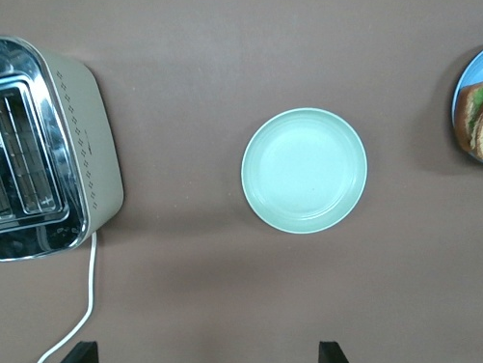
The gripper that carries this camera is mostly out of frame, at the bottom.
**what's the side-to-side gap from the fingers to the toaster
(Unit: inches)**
left 9.7

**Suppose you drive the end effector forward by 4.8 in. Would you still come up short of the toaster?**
yes

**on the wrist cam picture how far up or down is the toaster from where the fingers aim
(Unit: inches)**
up 5.2

